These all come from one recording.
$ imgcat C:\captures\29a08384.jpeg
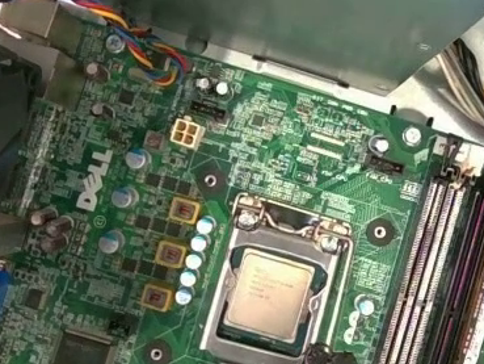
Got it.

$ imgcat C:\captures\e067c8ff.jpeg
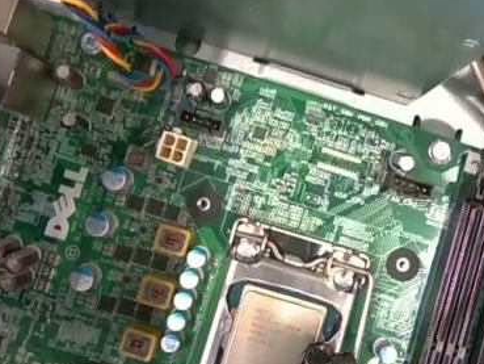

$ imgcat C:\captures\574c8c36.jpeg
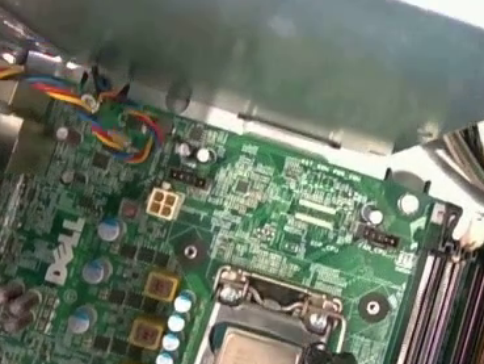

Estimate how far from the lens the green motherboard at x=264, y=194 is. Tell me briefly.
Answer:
The green motherboard at x=264, y=194 sits about 20.9 centimetres away.
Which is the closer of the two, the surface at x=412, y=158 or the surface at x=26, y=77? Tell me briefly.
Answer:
The surface at x=26, y=77, by the look of it.
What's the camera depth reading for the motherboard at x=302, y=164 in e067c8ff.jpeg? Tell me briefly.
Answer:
The depth is 19.0 centimetres.
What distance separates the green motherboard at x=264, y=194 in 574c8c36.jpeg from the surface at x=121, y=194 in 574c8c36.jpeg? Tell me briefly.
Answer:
The distance is about 5.6 centimetres.
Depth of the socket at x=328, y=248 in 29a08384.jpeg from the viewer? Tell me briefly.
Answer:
That's 21.9 centimetres.
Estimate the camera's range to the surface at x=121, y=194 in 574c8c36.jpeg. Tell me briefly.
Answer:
It's about 21.2 centimetres away.
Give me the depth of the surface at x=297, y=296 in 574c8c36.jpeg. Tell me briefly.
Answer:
Its depth is about 20.5 centimetres.
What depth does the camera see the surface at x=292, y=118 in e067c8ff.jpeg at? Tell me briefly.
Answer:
Estimated at 19.1 centimetres.
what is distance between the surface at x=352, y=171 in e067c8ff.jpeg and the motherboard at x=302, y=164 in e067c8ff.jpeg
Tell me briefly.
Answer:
roughly 1.9 centimetres
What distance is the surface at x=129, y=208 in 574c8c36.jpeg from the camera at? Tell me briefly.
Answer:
Its depth is about 20.6 centimetres.
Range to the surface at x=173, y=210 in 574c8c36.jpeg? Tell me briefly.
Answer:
19.9 centimetres, roughly.
